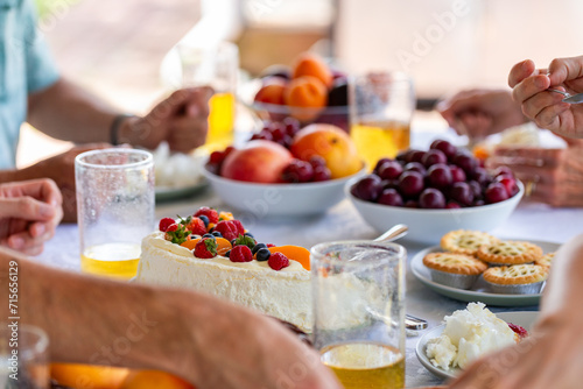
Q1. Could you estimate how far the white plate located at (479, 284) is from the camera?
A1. 1157 millimetres

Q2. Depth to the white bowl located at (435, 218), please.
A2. 1266 millimetres

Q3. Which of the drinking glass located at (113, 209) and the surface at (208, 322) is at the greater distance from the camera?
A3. the drinking glass located at (113, 209)

